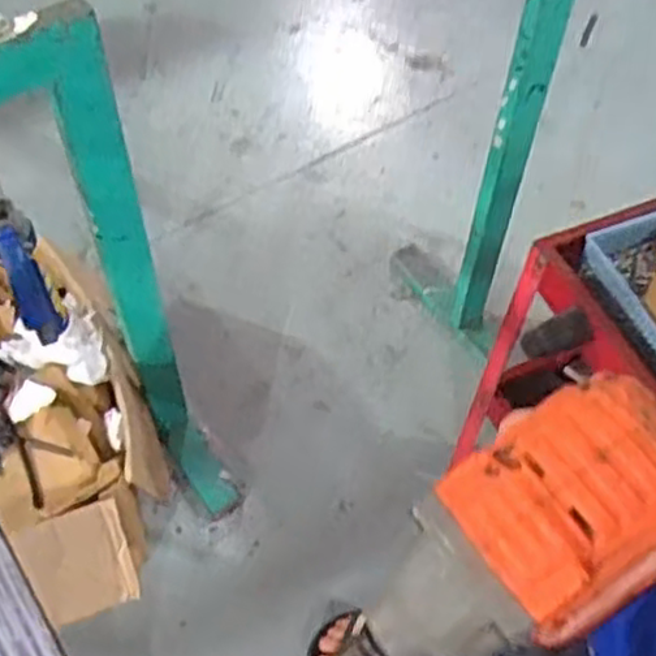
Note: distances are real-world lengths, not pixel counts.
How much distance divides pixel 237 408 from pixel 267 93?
0.887 metres

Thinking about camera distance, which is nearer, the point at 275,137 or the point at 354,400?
the point at 354,400

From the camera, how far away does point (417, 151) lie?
6.439 feet

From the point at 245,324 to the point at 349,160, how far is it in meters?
0.543

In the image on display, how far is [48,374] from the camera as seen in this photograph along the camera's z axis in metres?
1.239

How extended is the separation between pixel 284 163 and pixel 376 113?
29.5cm

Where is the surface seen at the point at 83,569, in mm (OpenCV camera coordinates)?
(-324, 321, 1160)

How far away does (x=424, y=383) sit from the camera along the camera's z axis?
1618mm

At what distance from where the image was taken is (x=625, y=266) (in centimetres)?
95.4

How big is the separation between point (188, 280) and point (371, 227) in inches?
16.11

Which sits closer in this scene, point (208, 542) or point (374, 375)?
point (208, 542)

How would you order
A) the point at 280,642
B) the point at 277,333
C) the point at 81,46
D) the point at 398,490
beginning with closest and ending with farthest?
the point at 81,46, the point at 280,642, the point at 398,490, the point at 277,333

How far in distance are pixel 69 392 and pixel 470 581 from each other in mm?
1042

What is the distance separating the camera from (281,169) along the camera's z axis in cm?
196.6

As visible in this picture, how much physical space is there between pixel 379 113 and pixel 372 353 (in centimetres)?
73.6

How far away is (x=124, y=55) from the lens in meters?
2.027

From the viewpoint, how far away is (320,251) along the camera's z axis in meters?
1.791

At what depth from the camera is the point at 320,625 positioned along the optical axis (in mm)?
1354

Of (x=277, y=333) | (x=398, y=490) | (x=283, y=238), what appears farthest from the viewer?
(x=283, y=238)

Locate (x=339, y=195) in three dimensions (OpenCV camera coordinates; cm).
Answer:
(2.4, -28.9, 191.3)

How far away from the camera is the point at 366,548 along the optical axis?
1.429m

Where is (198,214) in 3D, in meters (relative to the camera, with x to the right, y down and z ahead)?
(-0.277, -0.244, 1.867)

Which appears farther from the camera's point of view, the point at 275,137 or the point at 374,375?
the point at 275,137
